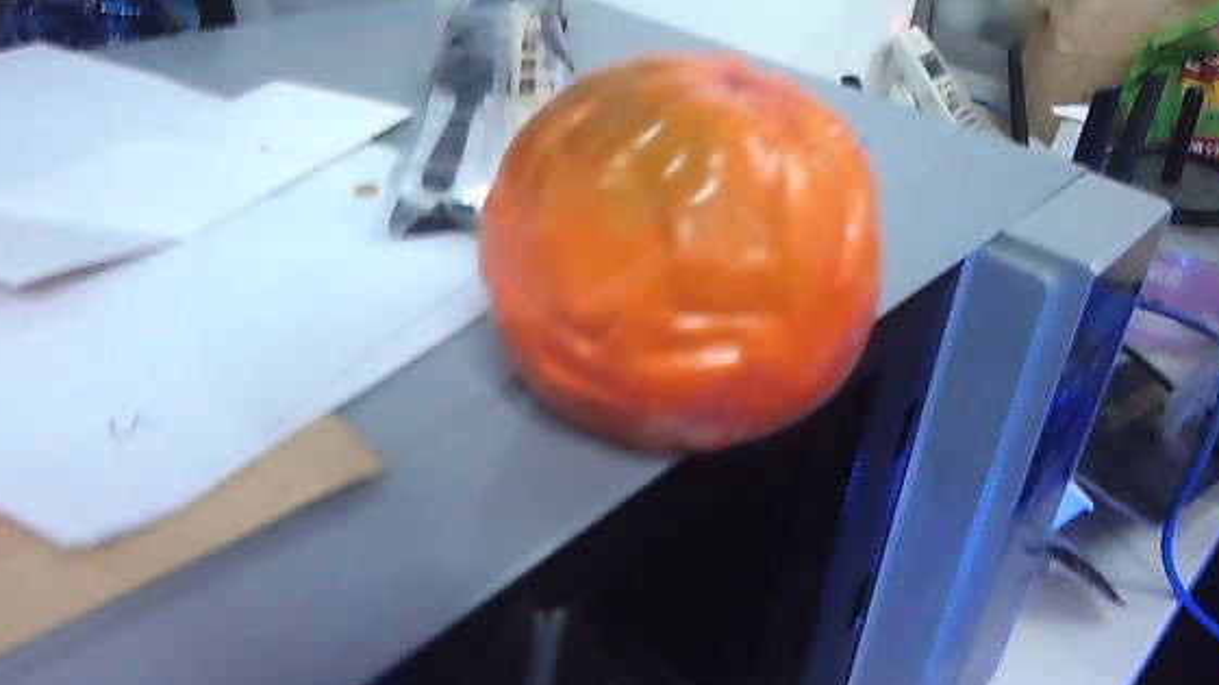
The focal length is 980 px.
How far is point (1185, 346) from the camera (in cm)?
68.5
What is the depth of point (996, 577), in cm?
36.0
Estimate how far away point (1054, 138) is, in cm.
91.9
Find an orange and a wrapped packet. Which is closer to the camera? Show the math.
Orange: pixel (679, 246), depth ≈ 16.0 cm
Wrapped packet: pixel (474, 94), depth ≈ 34.0 cm
Depths: 16.0 < 34.0
Closer to the camera: orange
